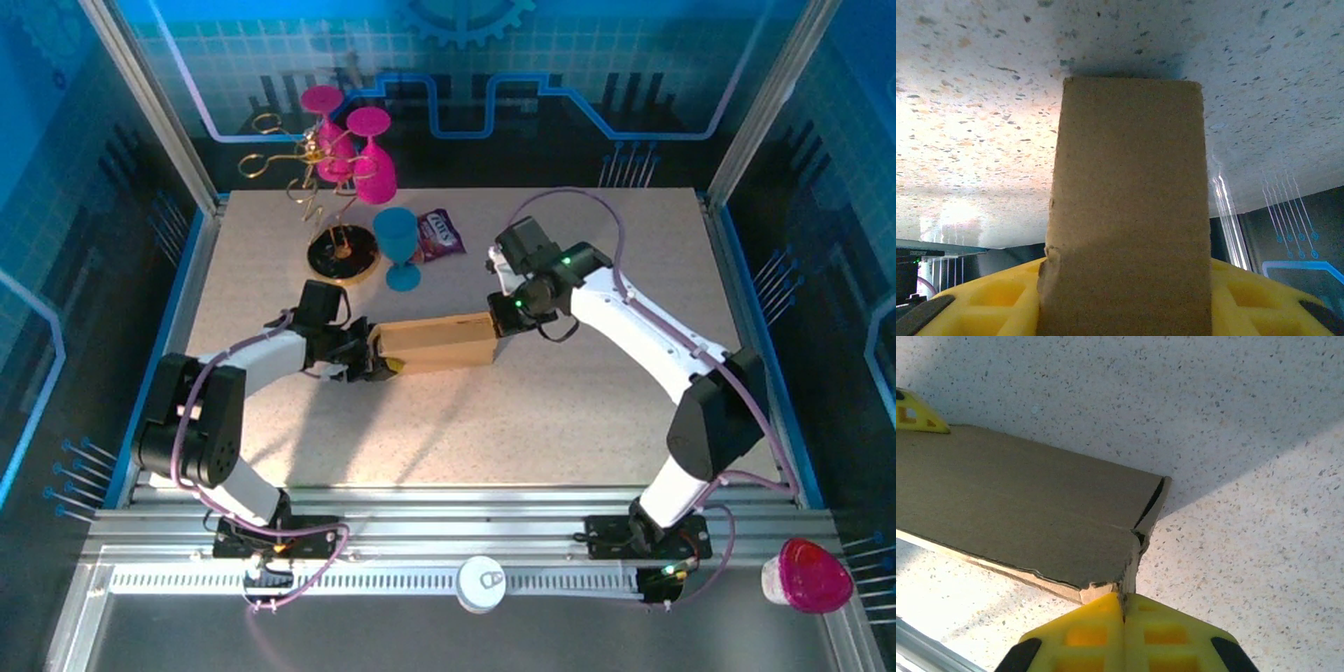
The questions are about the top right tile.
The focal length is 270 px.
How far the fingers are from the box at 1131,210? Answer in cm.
3.4
